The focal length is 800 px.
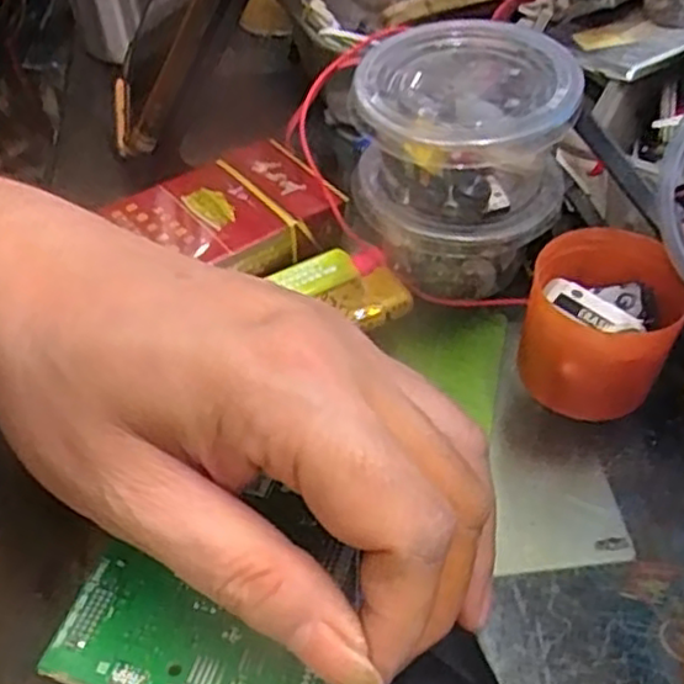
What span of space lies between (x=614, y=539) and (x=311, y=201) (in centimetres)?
17.8

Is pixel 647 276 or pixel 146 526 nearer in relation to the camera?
pixel 146 526

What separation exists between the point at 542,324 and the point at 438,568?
121 mm

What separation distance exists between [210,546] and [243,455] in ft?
0.072

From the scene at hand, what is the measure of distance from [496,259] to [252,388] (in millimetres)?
177

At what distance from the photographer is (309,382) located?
167 millimetres

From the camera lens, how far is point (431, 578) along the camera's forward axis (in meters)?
0.163

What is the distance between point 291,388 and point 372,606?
5.1cm

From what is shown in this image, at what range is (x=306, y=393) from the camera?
16.5 cm

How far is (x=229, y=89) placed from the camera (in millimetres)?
435

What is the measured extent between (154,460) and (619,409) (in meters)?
0.171

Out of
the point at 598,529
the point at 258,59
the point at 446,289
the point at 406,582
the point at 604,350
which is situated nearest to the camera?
the point at 406,582

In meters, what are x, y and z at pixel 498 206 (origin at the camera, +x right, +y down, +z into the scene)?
(0.058, -0.049, 0.301)

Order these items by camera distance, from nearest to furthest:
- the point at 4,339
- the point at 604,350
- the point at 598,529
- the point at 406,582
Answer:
1. the point at 406,582
2. the point at 4,339
3. the point at 604,350
4. the point at 598,529

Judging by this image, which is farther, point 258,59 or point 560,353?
point 258,59

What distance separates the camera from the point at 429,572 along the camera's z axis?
162mm

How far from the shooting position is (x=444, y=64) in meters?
0.311

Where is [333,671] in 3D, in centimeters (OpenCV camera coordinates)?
(-0.2, 7.3, 17.0)

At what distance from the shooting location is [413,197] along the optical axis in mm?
303

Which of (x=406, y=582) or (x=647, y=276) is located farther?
(x=647, y=276)

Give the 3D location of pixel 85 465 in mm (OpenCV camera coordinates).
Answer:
(-57, 27, 176)

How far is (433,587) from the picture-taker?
0.164 m

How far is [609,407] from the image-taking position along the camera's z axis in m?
0.275
